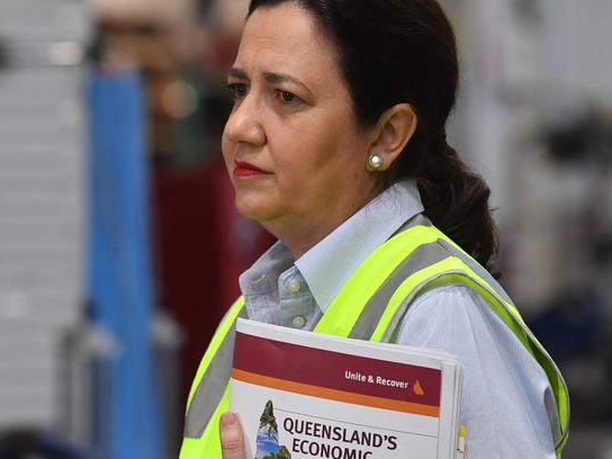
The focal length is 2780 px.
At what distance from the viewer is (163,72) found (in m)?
20.1

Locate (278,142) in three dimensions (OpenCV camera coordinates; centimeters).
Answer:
(-3, -11, 343)

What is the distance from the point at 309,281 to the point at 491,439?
0.46m

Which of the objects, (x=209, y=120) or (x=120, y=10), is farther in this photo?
(x=120, y=10)

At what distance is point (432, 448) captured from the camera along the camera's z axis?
9.94 feet

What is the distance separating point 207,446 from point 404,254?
443 mm

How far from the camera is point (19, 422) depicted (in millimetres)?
11428

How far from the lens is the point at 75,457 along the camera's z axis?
8.69m

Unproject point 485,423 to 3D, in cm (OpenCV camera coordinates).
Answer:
(20, 22, 311)

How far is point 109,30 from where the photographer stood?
71.4 ft

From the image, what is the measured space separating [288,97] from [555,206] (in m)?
21.2

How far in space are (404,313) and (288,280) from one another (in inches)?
15.5

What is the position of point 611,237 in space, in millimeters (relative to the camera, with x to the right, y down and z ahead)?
(2671, 74, 24280)

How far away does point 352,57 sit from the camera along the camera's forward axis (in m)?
3.40

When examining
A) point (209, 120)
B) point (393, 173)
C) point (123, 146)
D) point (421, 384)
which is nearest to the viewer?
point (421, 384)

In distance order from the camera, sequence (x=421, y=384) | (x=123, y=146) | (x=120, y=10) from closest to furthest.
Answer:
(x=421, y=384)
(x=123, y=146)
(x=120, y=10)

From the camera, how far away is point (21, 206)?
11.5 meters

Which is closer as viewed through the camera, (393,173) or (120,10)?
(393,173)

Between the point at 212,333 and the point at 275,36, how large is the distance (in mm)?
10325

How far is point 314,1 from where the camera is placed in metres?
3.43

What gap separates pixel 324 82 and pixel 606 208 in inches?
848

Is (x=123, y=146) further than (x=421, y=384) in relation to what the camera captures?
Yes

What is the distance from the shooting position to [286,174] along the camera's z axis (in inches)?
135
